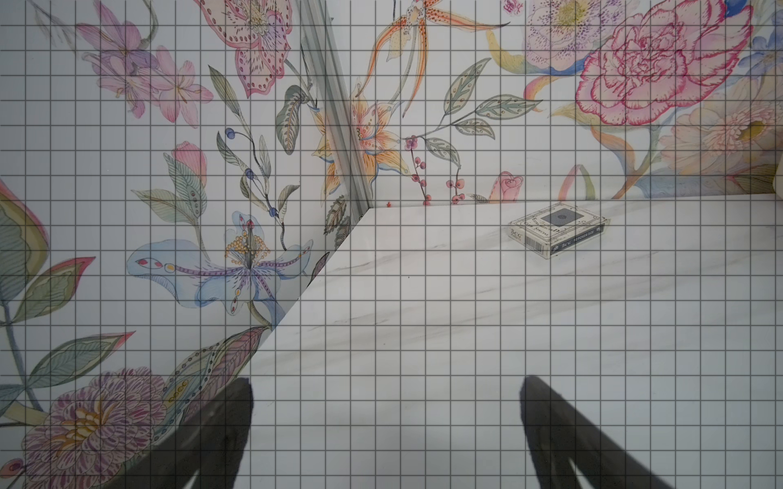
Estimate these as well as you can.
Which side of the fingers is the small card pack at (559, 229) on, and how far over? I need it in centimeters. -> The TCP must translate sideways to align with the small card pack at (559, 229), by 20.6 centimeters right.
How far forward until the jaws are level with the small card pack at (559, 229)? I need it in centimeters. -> Depth-wise, along the approach, the small card pack at (559, 229) lies in front of the fingers by 23.6 centimeters.
